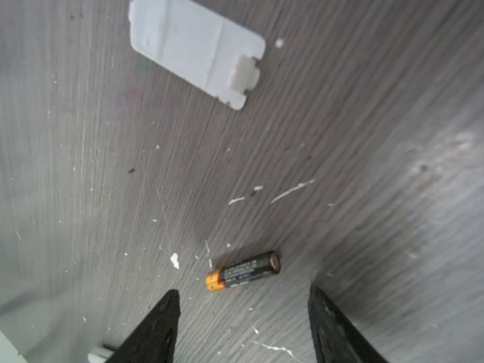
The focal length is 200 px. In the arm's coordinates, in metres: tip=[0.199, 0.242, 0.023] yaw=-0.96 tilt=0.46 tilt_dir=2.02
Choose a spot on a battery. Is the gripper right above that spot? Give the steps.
Battery: at (261, 266)
Spot straight below the gripper: (250, 286)
Gap right in the image ≈ 0.004 m
Gap up in the image ≈ 0.013 m
Image right, in the arm's axes = (cos(yaw), sin(yaw)) = (cos(-0.96), sin(-0.96)) = (0.574, -0.819)
Image up, in the arm's axes = (-sin(yaw), cos(yaw)) = (0.819, 0.574)
Move = gap right × image right + gap up × image up = 0.004 × (0.574, -0.819) + 0.013 × (0.819, 0.574) = (0.013, 0.004) m
Goal = tip + move = (0.199, 0.242) + (0.013, 0.004) = (0.212, 0.246) m
Distance to move = √(0.013² + 0.004²) = 0.014 m
Lined up (within 0.02 m)? 0.014 < 0.02, so yes
